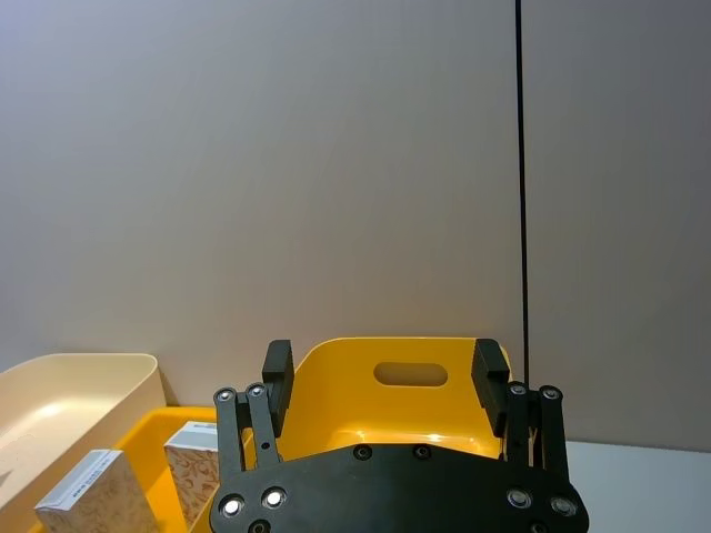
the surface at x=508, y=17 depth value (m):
0.34
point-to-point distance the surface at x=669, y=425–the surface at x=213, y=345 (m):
0.50
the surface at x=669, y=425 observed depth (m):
0.42
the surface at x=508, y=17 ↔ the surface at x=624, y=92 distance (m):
0.11
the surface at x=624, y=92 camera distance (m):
0.33
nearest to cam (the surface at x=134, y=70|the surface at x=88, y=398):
surface at x=134, y=70
